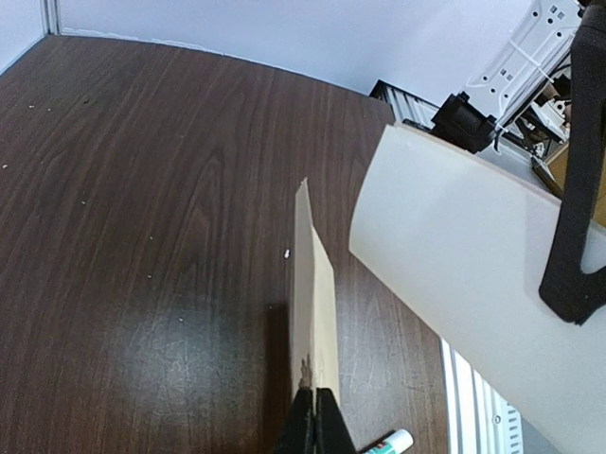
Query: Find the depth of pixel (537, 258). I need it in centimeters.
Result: 8.2 cm
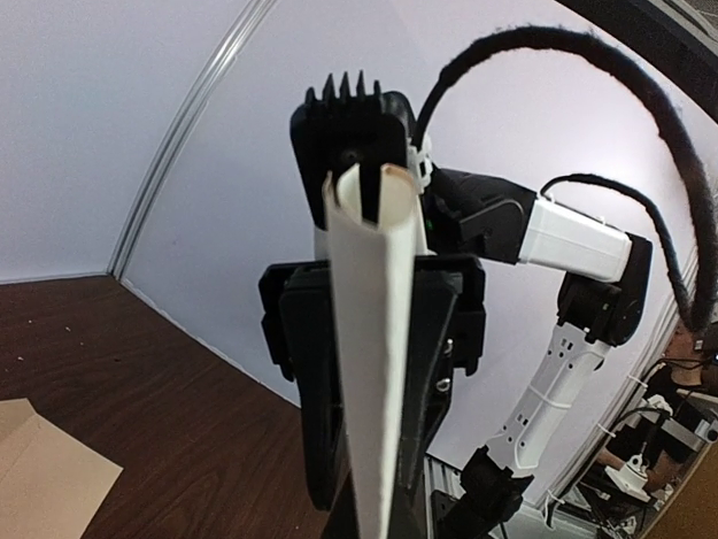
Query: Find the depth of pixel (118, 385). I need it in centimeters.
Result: 40.7 cm
